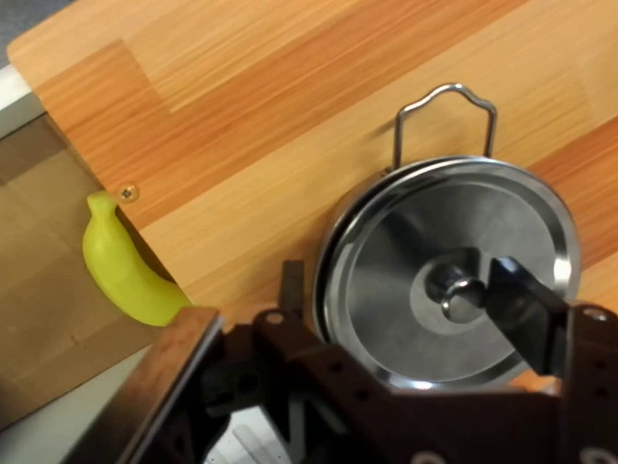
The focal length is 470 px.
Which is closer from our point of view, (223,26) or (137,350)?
(223,26)

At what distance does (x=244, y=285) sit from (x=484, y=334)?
99mm

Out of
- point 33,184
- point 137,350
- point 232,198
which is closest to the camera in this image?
point 232,198

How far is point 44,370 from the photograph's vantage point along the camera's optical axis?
30.7cm

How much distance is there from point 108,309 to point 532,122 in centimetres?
26.0

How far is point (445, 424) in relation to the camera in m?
0.085

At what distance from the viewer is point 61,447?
0.853ft

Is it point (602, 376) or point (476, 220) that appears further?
point (476, 220)

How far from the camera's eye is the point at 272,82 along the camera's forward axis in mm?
175

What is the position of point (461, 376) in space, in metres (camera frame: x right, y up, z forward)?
(0.062, -0.058, 0.189)

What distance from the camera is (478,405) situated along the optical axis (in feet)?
0.292

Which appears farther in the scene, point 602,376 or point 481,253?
point 481,253

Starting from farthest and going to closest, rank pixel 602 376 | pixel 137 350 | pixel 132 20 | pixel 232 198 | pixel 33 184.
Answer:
pixel 137 350
pixel 33 184
pixel 232 198
pixel 132 20
pixel 602 376

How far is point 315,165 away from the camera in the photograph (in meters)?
0.187

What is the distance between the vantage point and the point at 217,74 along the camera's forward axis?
17.2 cm

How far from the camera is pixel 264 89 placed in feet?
0.576

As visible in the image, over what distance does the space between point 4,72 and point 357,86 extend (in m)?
0.130

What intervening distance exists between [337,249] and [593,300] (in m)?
0.135

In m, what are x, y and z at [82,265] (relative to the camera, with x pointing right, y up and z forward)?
(-0.135, -0.020, 0.286)

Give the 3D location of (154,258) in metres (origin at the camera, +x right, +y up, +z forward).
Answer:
(-0.094, -0.016, 0.293)

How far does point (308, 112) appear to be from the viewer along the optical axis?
0.180 metres

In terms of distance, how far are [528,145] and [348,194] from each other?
7.8 cm

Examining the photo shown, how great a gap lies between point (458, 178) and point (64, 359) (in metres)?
0.272
